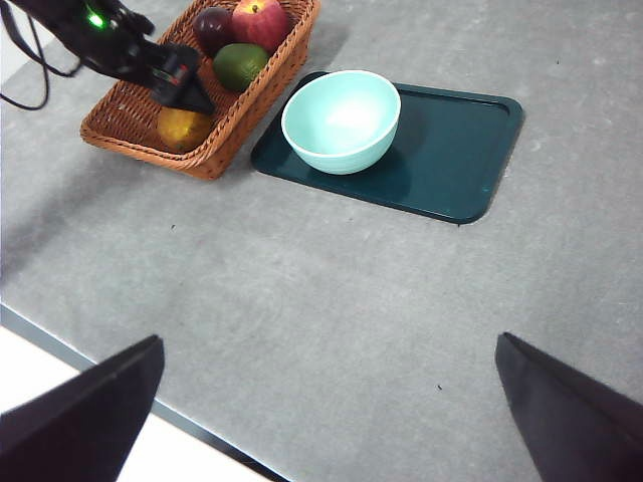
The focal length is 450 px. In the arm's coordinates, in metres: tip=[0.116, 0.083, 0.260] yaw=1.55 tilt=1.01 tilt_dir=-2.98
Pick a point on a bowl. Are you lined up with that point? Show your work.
Bowl: at (340, 119)
Spot straight below the gripper: (425, 481)
Error right in the picture: about -0.050 m
Error up in the picture: about 0.353 m
Picture right, in the arm's axes = (cos(yaw), sin(yaw)) = (cos(1.55), sin(1.55)) = (0.021, 1.000)
Picture up, in the arm's axes = (-sin(yaw), cos(yaw)) = (-1.000, 0.021)
Move = error right * picture right + error up * picture up = -0.050 * (0.021, 1.000) + 0.353 * (-1.000, 0.021) = (-0.354, -0.043) m
Target = tip + move = (0.116, 0.083) + (-0.354, -0.043) = (-0.238, 0.040) m
Length of the move = sqrt((-0.354)^2 + (-0.043)^2) = 0.357 m
Lined up (within 0.02 m)? 0.357 >= 0.02, so no
